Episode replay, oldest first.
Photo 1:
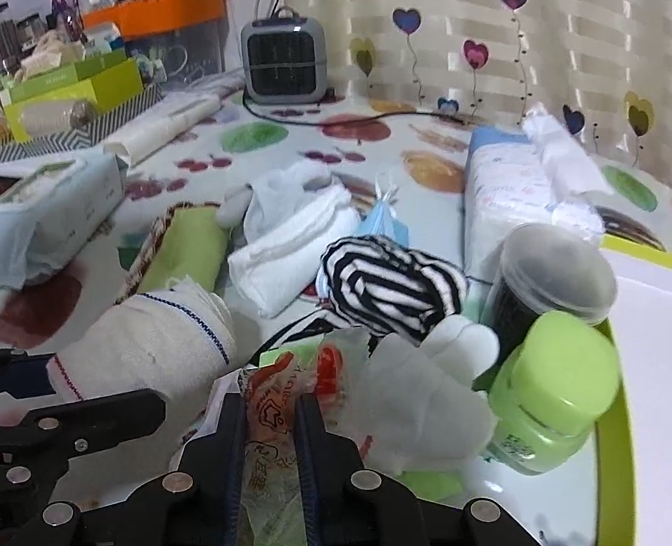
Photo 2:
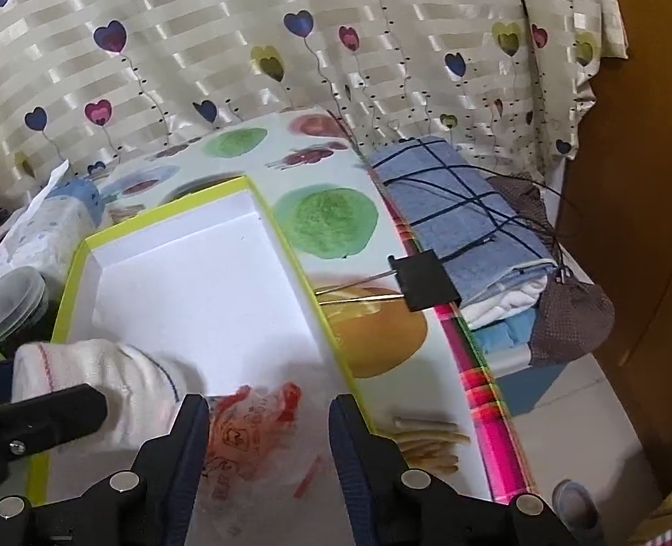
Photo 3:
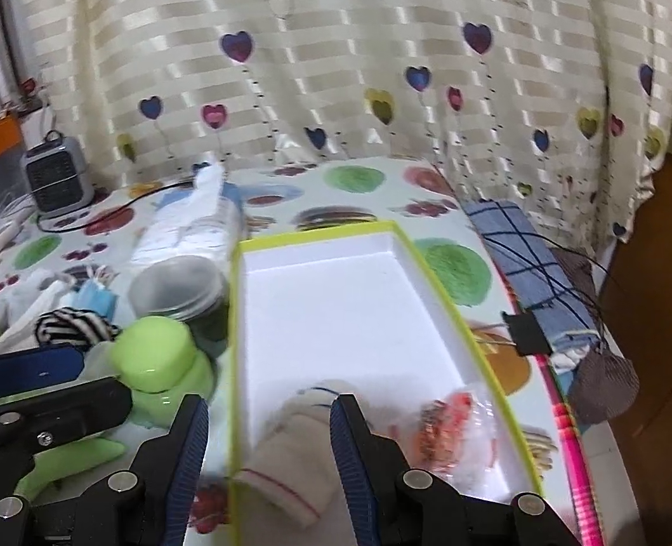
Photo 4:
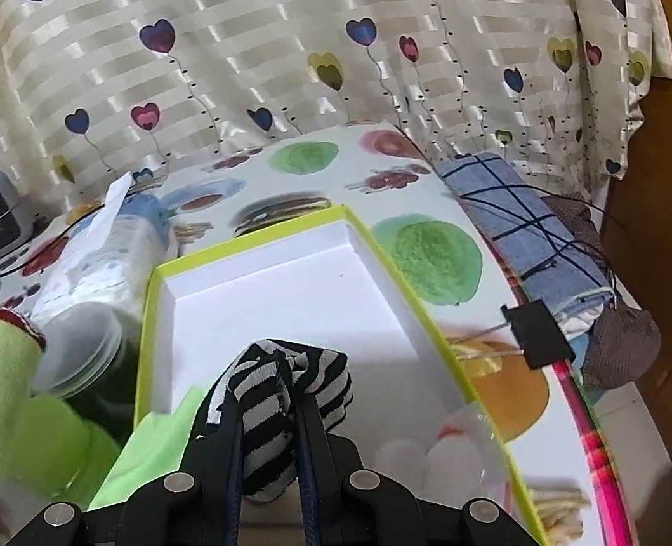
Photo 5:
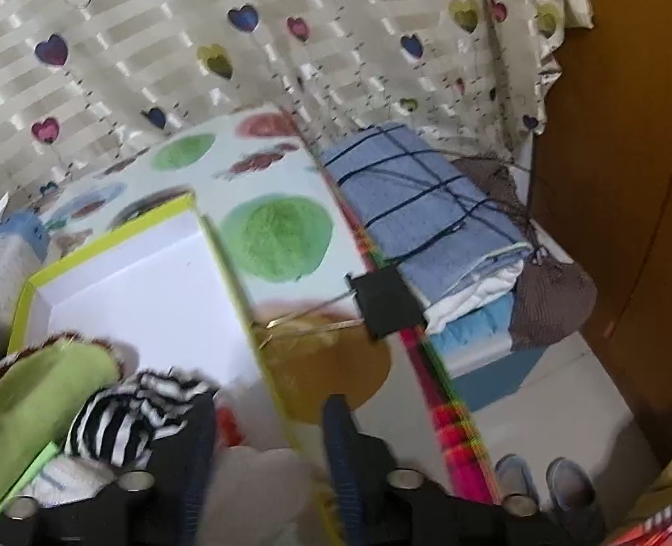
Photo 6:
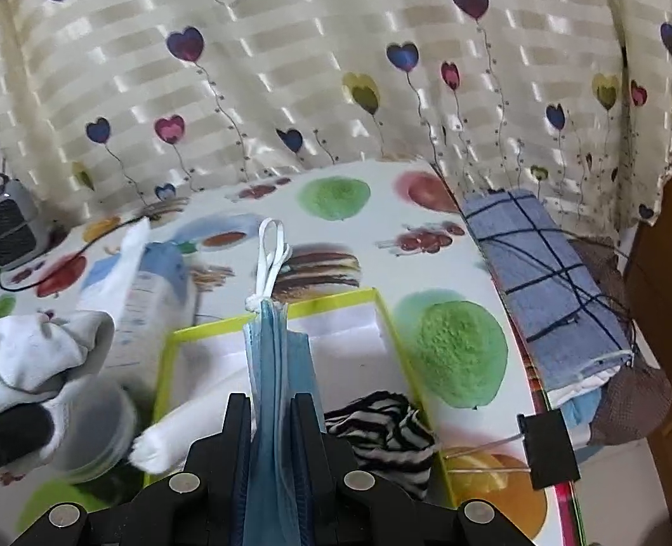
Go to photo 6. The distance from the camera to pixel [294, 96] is 56.5cm.
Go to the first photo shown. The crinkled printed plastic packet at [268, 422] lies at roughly 11.7cm from the camera.
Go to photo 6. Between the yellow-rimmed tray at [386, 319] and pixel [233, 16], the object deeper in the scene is pixel [233, 16].
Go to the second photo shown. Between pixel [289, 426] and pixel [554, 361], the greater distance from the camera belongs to pixel [554, 361].
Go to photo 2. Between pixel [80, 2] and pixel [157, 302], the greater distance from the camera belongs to pixel [80, 2].
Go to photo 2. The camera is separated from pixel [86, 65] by 51.7cm.
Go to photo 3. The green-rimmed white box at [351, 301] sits 32.4cm from the camera.
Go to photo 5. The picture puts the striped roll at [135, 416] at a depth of 12.7cm.
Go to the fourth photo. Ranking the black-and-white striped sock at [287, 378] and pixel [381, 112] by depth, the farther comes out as pixel [381, 112].
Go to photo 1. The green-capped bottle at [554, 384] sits 12.7cm from the camera.
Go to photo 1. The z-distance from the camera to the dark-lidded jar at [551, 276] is 17.3cm.
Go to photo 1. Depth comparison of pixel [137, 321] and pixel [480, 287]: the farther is pixel [480, 287].
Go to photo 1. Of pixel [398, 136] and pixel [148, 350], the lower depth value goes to pixel [148, 350].
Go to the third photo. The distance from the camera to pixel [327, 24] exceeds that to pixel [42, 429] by 50.8cm.
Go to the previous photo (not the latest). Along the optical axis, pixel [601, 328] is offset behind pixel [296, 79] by 24.1cm.
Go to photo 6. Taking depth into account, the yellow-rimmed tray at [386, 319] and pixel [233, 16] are 48.9cm apart.
